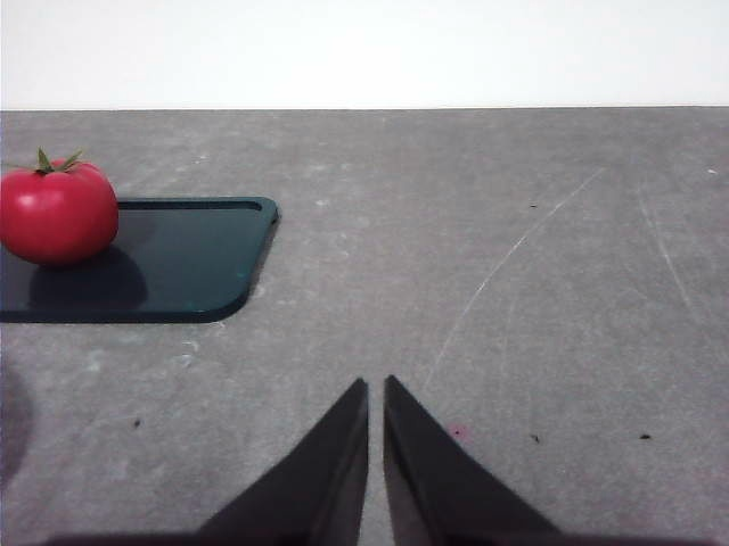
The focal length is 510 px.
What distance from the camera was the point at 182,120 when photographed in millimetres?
649

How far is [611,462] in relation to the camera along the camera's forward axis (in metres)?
0.235

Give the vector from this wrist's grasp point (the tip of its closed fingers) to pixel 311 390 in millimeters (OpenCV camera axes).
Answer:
(-34, 34, 151)

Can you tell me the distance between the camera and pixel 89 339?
31.0 centimetres

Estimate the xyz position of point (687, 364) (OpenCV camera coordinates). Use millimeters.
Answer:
(174, 52, 287)

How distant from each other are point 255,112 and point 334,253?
1.220ft

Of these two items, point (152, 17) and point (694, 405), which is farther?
point (152, 17)

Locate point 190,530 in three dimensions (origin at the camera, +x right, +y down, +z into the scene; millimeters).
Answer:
(-75, 106, 211)

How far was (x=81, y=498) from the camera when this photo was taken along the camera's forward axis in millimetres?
223

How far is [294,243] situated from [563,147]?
1.101ft

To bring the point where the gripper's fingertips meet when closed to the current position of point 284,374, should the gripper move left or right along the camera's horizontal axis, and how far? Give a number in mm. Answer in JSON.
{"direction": "left", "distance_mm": 50}

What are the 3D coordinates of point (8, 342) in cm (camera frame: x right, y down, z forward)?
(-21.8, 4.3, 30.8)

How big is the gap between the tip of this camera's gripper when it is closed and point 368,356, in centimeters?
17.2

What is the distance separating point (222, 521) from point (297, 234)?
0.351 metres

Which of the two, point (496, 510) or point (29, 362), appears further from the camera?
point (29, 362)

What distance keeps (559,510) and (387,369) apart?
0.109m

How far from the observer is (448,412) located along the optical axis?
0.260 m

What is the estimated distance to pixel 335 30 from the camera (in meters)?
0.635

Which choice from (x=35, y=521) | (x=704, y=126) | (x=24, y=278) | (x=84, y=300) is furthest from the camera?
(x=704, y=126)

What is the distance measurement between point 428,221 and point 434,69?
12.34 inches

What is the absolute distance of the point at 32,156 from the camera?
553mm

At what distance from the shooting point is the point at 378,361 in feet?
0.957

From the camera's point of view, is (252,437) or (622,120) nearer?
(252,437)

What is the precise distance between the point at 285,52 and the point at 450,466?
2.157 feet

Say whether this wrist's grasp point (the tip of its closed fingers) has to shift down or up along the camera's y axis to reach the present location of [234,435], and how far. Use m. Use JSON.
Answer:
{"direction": "down", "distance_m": 0.050}

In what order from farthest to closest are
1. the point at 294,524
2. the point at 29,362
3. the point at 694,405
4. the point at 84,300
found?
the point at 84,300 > the point at 29,362 > the point at 694,405 > the point at 294,524

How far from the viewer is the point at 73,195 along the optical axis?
1.111 ft
